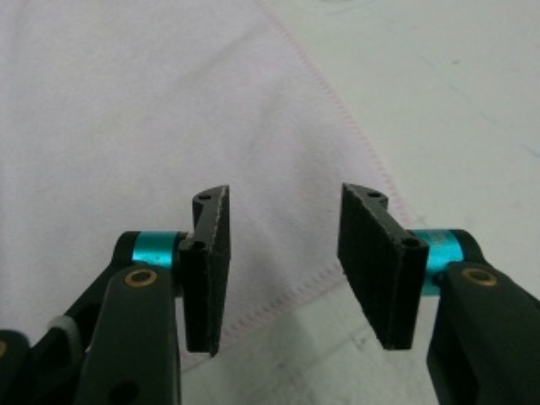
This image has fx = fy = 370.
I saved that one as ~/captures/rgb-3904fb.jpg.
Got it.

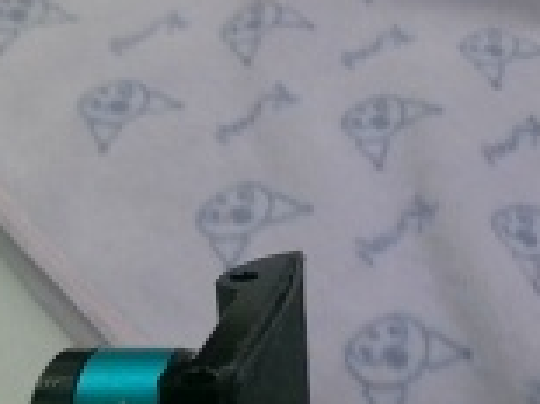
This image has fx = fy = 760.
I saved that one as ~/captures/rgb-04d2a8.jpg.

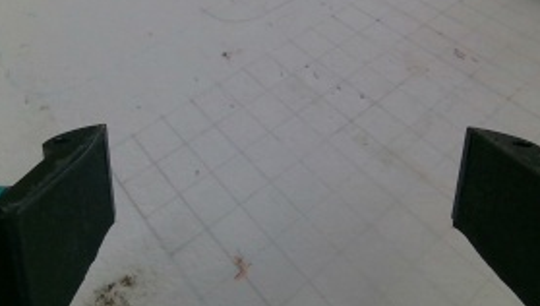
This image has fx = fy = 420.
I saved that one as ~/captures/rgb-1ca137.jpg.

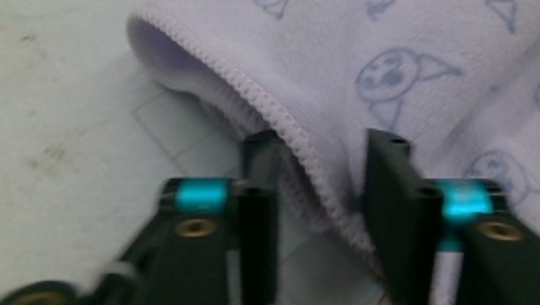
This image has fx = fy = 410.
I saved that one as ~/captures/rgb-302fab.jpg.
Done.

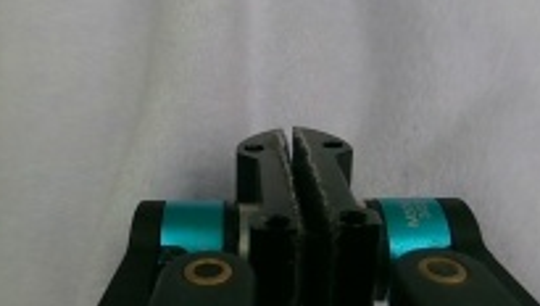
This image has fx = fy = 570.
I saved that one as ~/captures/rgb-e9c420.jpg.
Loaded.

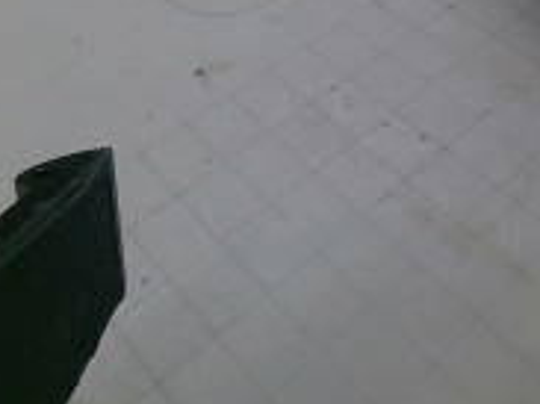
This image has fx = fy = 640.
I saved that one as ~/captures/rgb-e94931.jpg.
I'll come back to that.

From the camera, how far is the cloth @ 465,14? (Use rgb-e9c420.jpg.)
about 15.6 centimeters
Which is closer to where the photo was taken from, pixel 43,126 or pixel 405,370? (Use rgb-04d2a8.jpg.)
pixel 405,370
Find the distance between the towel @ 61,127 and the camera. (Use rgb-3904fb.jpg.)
about 14.6 centimeters
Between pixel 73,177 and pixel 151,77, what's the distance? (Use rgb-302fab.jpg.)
about 4.3 centimeters
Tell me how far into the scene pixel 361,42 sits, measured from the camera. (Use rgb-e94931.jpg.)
about 24.9 centimeters
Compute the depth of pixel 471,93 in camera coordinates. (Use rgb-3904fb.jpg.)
about 16.8 centimeters
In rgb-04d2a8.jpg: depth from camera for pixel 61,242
about 21.6 centimeters
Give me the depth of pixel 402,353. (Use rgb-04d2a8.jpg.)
about 18.0 centimeters
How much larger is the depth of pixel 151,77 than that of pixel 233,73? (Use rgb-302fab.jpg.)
about 4.6 centimeters
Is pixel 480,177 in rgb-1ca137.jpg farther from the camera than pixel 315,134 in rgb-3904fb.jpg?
nope
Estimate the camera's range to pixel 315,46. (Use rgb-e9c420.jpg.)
about 16.4 centimeters
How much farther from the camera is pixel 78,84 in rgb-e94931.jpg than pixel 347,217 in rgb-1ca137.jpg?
4.7 centimeters
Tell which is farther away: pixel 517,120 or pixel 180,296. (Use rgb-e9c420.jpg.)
pixel 517,120
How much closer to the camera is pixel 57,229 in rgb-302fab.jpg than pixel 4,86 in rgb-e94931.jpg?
13.3 centimeters
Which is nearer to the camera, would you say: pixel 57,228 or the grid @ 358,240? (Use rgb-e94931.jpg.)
pixel 57,228
